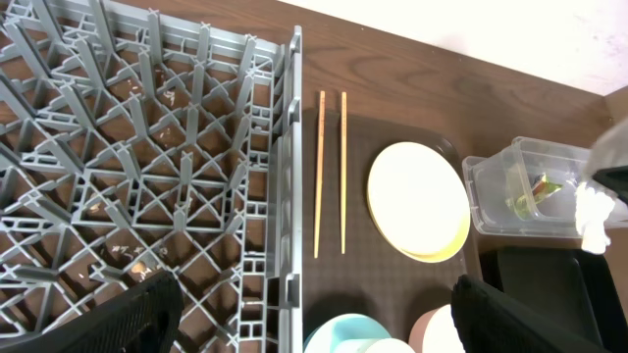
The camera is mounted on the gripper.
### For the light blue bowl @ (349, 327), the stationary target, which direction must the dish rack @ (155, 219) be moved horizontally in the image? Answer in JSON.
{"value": "right"}

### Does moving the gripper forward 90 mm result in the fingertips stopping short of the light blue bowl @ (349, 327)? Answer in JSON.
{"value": true}

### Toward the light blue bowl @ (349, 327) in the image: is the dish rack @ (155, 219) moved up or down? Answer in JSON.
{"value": "down"}

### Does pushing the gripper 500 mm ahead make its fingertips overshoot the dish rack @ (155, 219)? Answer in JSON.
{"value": true}

